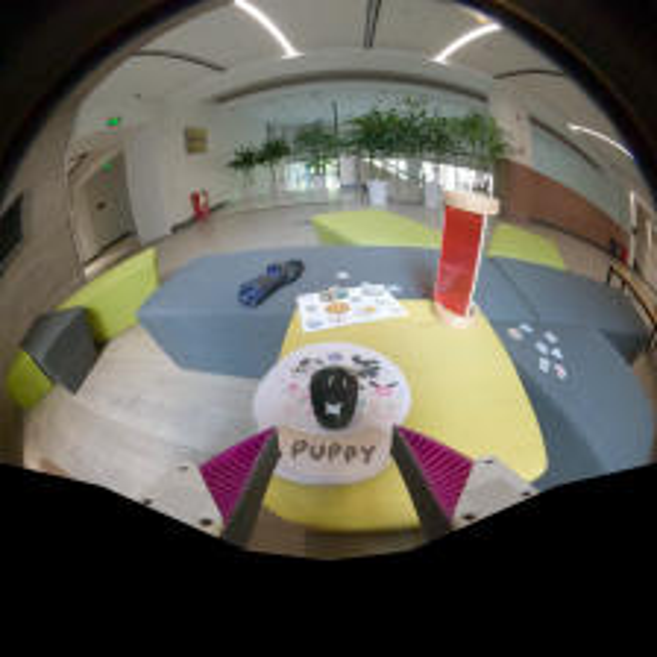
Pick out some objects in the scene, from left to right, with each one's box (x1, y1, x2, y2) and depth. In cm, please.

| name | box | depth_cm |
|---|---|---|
| red fire extinguisher box | [191, 191, 211, 220] | 428.2 |
| green potted plant | [229, 144, 258, 197] | 510.4 |
| green potted plant | [258, 138, 290, 194] | 500.8 |
| green potted plant | [293, 120, 340, 188] | 487.2 |
| black computer mouse | [311, 367, 358, 428] | 31.2 |
| green ottoman | [314, 208, 443, 249] | 117.8 |
| green potted plant | [346, 109, 402, 205] | 284.5 |
| green ottoman | [487, 223, 566, 270] | 105.8 |

